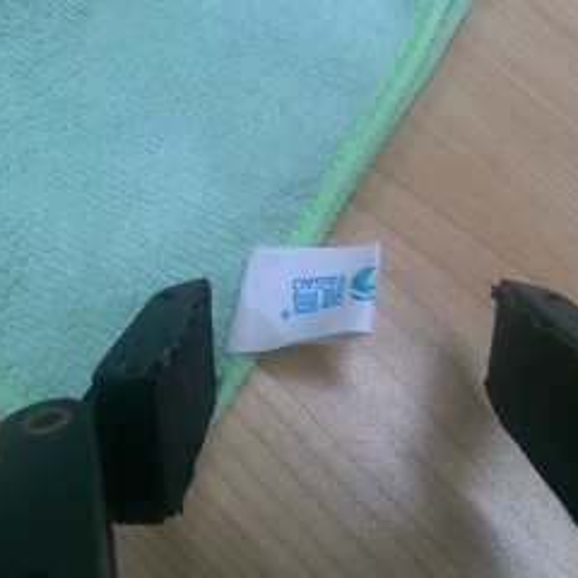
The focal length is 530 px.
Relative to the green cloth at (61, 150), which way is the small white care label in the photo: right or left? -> right
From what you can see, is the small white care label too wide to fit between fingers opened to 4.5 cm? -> no
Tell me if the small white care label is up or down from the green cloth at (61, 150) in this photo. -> down
